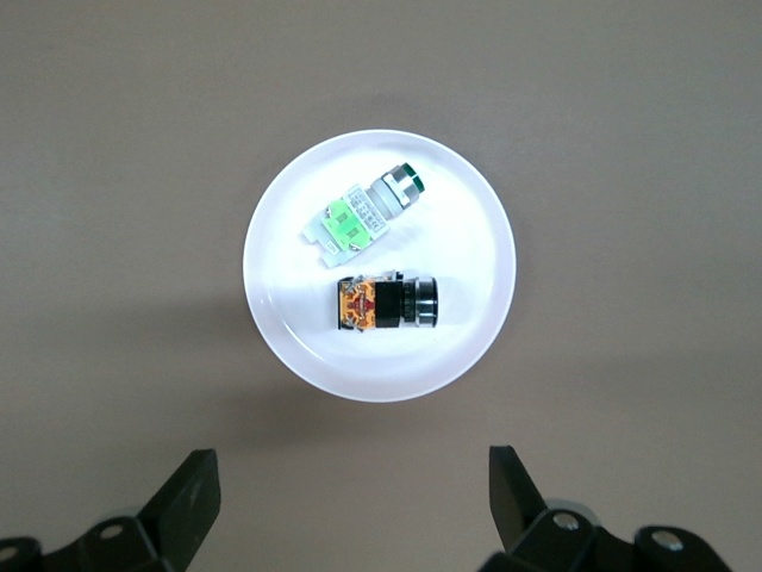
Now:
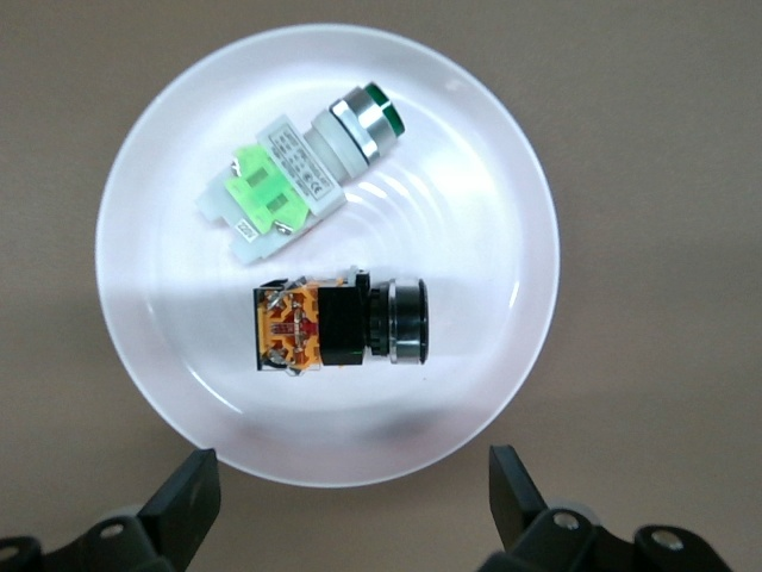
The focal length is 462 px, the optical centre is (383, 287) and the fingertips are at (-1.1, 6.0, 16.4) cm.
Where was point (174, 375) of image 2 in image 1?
[282, 334]
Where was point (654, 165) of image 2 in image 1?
[578, 208]
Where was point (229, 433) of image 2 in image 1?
[315, 369]
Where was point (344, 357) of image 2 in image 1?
[388, 323]
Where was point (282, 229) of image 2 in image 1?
[354, 247]
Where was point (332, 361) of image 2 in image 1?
[381, 325]
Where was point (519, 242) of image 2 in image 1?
[493, 256]
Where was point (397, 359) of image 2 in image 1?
[419, 324]
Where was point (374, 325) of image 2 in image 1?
[406, 304]
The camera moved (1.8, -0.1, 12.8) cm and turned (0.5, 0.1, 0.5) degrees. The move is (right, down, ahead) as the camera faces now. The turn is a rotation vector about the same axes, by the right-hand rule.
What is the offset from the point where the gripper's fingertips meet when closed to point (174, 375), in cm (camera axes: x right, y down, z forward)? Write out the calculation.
Same point in image 1: (282, 334)
Lens distortion: small
Corrected for the turn = (282, 334) rotated by (-0.5, -0.1, -0.5) degrees = (281, 339)
Disparity in x = 281 - 174 = 107 px
Pixels from centre = 281 - 383 = -102 px
Depth = (focal length * move right - pixels from centre * move ahead) / disparity = (462 * 1.8 - (-102) * 12.8) / 107 = (831.6 - (-1305.6)) / 107 = 2137.2 / 107 = 20.0 cm
Right of the camera = (x - centre x) * depth / focal length = (174 - 383) * 20.0 / 462 = -9.0 cm
Down from the camera = (y - centre y) * depth / focal length = (375 - 287) * 20.0 / 462 = 3.8 cm
From the fingertips = (right, down, depth) - fingertips = (-9.0, 3.8, 20.0) - (-1.1, 6.0, 16.4) = (-7.9, -2.2, 3.6) cm
Between the fingers? no
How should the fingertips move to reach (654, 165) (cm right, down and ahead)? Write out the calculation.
Same point in image 1: (578, 208)
Lens distortion: small
Corrected for the turn = (578, 208) rotated by (-0.5, -0.1, -0.5) degrees = (576, 211)
Disparity in x = 576 - 654 = -78 px
Pixels from centre = 576 - 383 = 193 px
Depth = (focal length * move right - pixels from centre * move ahead) / disparity = (462 * 1.8 - 193 * 12.8) / (-78) = (831.6 - 2470.4) / (-78) = -1638.8 / (-78) = 21.0 cm
Right of the camera = (x - centre x) * depth / focal length = (654 - 383) * 21.0 / 462 = 12.3 cm
Down from the camera = (y - centre y) * depth / focal length = (165 - 287) * 21.0 / 462 = -5.5 cm
From the fingertips = (right, down, depth) - fingertips = (12.3, -5.5, 21.0) - (-1.1, 6.0, 16.4) = (13.4, -11.5, 4.6) cm
Between the fingers? no
